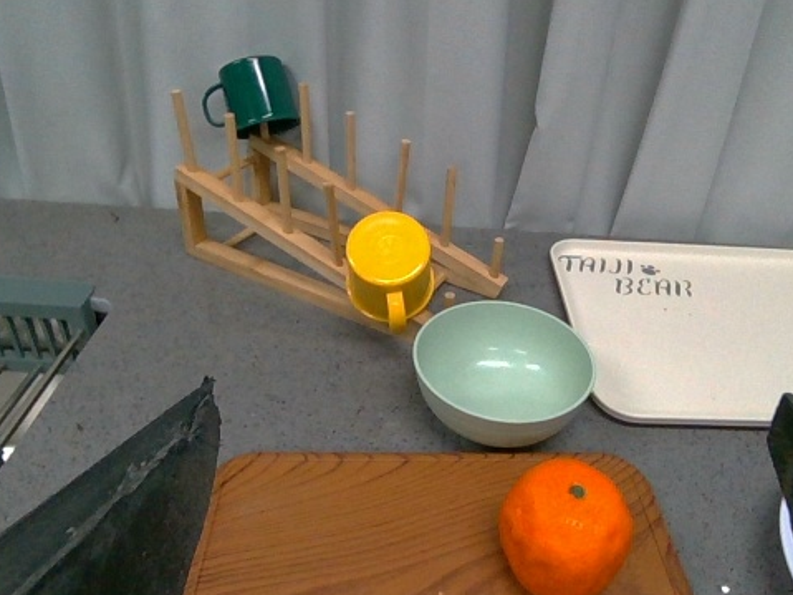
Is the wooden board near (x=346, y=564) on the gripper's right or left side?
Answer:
left
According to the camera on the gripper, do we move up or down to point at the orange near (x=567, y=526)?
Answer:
down
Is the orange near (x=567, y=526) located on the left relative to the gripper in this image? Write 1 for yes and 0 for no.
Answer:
0
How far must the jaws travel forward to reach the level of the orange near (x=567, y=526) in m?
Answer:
0.163
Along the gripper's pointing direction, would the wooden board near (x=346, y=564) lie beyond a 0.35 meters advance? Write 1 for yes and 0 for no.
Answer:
0
